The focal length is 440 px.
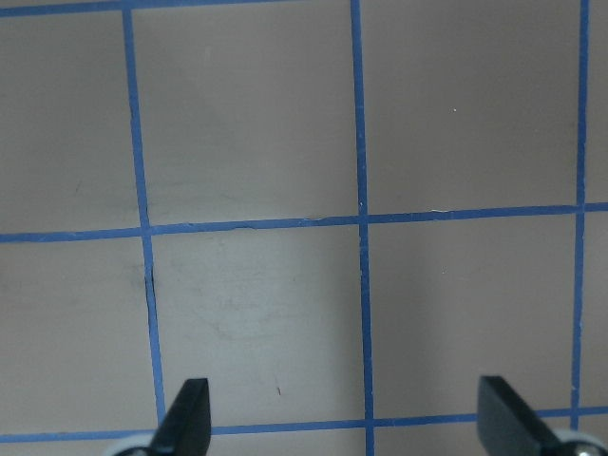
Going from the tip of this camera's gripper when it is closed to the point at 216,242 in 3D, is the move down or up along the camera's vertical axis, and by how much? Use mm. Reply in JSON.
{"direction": "up", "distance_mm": 41}

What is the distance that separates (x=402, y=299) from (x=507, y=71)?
271 mm

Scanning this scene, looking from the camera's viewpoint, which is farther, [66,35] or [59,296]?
[59,296]

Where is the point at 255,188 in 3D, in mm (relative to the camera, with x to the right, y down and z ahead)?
(-58, -42, 481)

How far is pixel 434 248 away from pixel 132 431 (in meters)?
0.407

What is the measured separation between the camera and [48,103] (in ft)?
1.541

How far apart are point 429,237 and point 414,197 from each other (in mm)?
48

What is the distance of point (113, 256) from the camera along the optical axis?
0.488 m

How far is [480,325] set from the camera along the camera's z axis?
1.637 feet

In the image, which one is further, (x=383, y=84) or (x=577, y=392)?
(x=577, y=392)

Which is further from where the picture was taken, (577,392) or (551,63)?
(577,392)

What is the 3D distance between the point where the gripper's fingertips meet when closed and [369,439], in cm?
40.5

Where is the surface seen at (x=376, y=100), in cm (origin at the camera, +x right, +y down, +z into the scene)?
(7.3, -13.6, 47.1)

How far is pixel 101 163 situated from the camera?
47.7 centimetres

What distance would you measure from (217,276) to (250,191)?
10.3cm

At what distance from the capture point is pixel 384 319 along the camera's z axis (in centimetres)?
49.8

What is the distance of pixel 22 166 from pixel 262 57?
0.287 m

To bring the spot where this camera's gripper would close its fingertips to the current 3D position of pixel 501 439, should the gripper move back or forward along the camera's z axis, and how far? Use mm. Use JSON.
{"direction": "back", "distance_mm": 33}

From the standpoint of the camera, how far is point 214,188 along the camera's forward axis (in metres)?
0.480

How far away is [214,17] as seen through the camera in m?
0.461

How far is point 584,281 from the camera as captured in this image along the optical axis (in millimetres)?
494

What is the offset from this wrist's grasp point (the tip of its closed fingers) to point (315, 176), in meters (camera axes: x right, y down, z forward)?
(-0.004, -0.114, 0.319)

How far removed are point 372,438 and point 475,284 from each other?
215 mm

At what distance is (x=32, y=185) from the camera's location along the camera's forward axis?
1.572ft

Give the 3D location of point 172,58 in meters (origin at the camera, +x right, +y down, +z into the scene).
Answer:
(-0.144, -0.179, 0.465)
